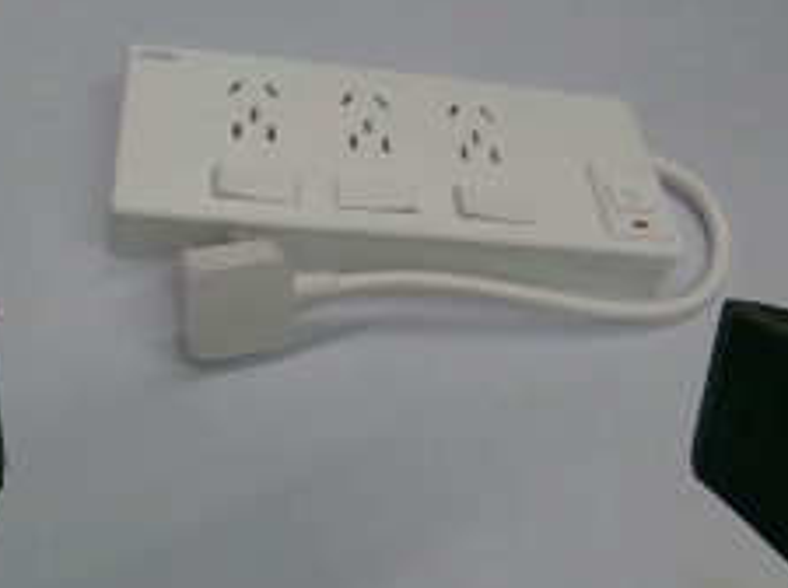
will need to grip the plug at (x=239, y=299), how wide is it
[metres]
about 0.034 metres

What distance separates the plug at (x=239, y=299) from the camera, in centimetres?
about 23.9 centimetres

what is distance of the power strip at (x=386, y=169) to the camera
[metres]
about 0.282 metres

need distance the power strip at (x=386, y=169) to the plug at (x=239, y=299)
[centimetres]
about 8.3 centimetres

